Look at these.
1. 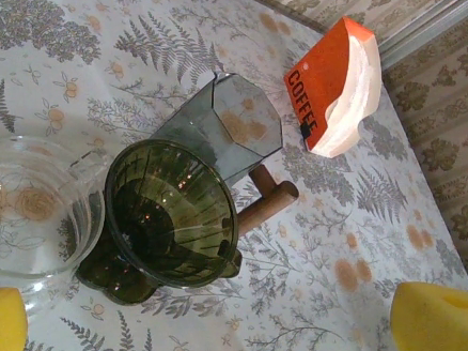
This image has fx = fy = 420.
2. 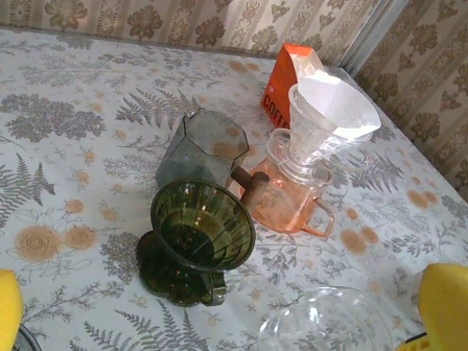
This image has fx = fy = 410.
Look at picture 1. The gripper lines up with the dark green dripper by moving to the left.
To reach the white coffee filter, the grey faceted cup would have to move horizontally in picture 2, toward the right.
